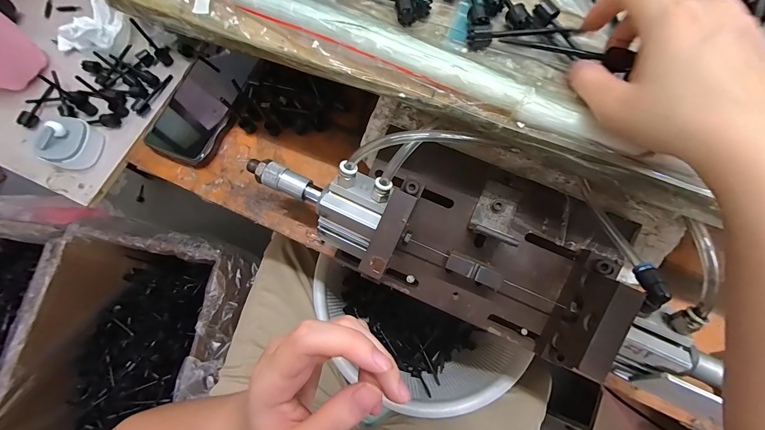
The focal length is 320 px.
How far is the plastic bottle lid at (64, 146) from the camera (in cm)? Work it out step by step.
Edge pixels: (33, 141), (104, 141)
Real span ~ 7.9 cm
Span in the image = 104 - 33 = 71 px
Distance from the camera = focal length * real span / span in the image = 320 * 7.9 / 71 = 35.6 cm
